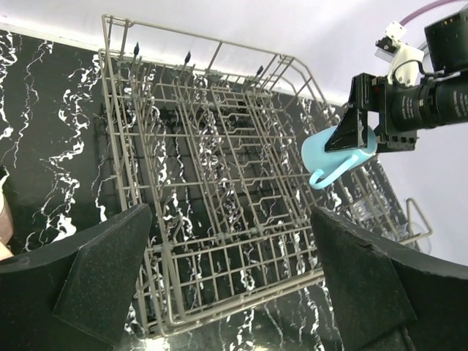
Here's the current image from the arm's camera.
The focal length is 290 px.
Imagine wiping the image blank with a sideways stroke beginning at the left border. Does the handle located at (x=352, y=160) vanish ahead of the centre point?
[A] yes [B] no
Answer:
B
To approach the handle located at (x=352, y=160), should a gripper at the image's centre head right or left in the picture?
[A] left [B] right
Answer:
B
